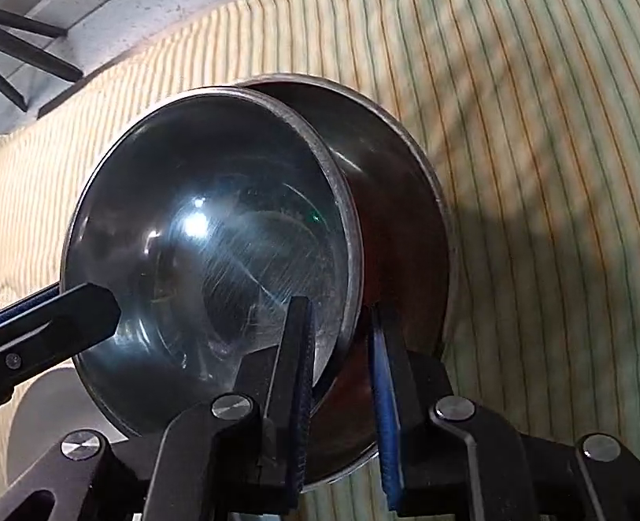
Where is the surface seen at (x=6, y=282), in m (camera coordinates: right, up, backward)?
(-0.267, -0.028, -0.354)

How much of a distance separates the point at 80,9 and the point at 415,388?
52.3 cm

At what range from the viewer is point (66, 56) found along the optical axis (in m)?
0.44

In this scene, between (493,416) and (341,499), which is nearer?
(493,416)

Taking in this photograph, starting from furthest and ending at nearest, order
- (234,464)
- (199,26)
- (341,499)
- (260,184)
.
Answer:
1. (199,26)
2. (341,499)
3. (260,184)
4. (234,464)

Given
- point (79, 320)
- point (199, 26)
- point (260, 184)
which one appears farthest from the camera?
point (199, 26)

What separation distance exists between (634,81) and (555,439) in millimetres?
153

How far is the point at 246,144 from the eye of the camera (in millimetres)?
156

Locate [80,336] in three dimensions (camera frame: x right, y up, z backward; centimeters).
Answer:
(-7.5, -2.6, -14.0)

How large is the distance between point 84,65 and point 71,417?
0.35 metres

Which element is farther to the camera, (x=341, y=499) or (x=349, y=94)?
(x=341, y=499)

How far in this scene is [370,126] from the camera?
0.14m

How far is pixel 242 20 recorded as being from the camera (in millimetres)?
277

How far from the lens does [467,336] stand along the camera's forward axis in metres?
0.19

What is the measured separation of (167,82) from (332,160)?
22.7 centimetres

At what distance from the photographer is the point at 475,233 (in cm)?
19.4

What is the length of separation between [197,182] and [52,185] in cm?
24.3

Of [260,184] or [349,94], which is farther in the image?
[260,184]

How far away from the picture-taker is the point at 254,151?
158mm

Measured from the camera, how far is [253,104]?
0.435ft

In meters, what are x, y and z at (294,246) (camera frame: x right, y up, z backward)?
(-0.009, 0.005, -0.165)

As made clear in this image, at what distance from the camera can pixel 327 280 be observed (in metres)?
0.16
